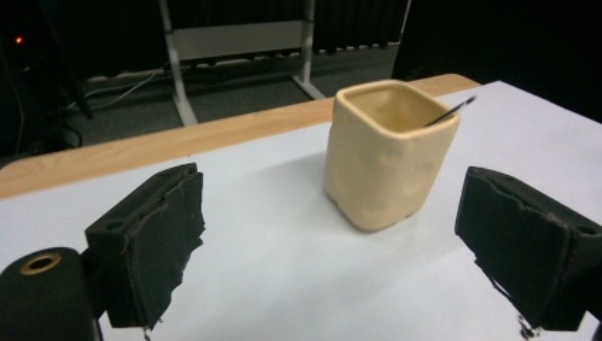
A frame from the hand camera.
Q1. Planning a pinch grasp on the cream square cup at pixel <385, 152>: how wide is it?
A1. My estimate is 10.0 centimeters.

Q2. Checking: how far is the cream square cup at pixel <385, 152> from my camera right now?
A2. It's roughly 22.6 centimeters from the lens.

